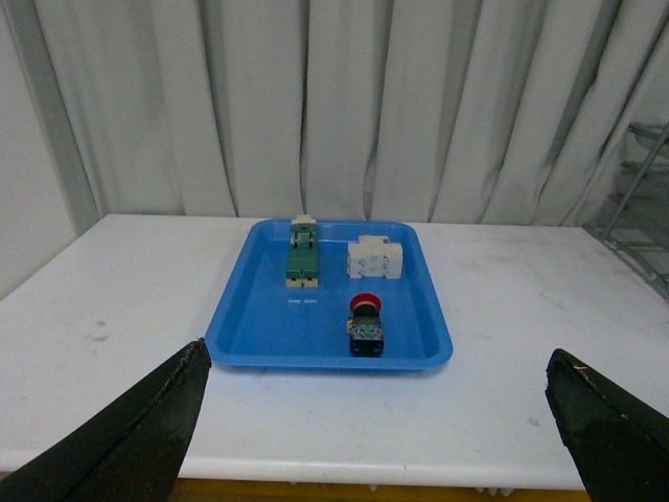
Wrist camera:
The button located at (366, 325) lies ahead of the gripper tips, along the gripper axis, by 28.6 centimetres.
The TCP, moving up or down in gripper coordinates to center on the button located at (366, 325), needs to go 22.8 centimetres down.
